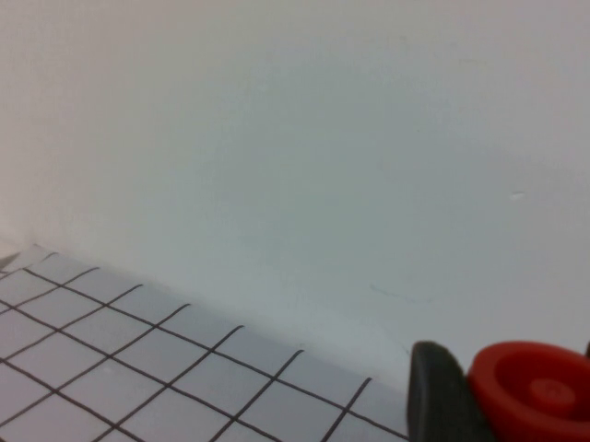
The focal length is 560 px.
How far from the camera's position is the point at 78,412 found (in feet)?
0.957

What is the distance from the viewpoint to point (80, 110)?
0.383 metres

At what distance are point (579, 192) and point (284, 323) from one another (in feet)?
0.590

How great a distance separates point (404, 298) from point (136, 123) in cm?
20.0

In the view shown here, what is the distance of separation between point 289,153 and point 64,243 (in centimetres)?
23.4

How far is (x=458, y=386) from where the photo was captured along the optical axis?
0.303 feet

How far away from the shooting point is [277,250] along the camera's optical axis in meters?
0.329

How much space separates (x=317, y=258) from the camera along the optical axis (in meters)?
0.314

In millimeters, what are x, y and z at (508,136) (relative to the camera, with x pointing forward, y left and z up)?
(241, -95, 39)

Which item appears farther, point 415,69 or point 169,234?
point 169,234

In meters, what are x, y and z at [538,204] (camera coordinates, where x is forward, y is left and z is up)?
(0.244, -0.109, 0.010)

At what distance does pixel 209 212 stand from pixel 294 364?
107 mm

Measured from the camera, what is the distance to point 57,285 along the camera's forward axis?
407 millimetres

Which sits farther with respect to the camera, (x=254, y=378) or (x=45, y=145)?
(x=45, y=145)

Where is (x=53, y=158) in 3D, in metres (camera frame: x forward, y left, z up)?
(0.418, 0.174, 0.051)

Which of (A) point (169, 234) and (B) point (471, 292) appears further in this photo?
(A) point (169, 234)

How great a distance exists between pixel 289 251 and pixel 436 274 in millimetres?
87

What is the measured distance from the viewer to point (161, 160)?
0.357m

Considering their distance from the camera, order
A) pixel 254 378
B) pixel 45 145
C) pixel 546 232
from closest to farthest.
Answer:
pixel 546 232
pixel 254 378
pixel 45 145

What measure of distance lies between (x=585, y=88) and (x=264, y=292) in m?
0.204

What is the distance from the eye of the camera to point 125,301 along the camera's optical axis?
38.6cm

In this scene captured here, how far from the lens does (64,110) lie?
1.289 ft

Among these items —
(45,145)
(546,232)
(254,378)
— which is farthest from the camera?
(45,145)
